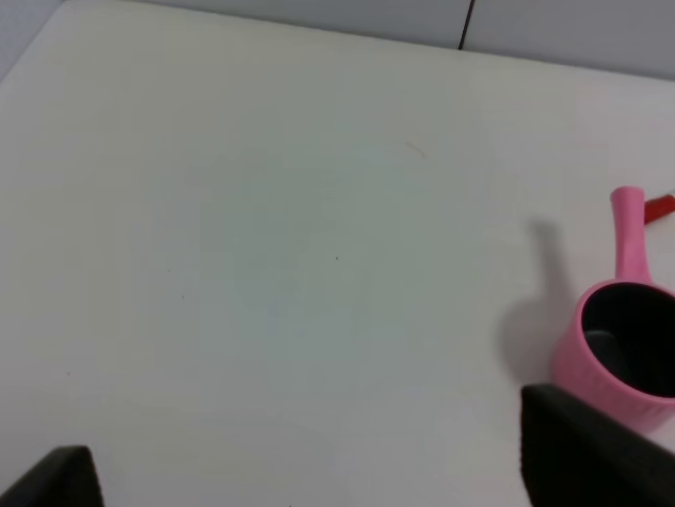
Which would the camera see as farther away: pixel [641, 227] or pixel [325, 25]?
pixel [325, 25]

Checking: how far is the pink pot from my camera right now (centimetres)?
approximately 45.8 centimetres

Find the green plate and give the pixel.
I can't tell, because I don't see any green plate.

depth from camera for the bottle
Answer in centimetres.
I can't spot any bottle.

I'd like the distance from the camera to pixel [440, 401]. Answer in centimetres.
approximately 43.0 centimetres

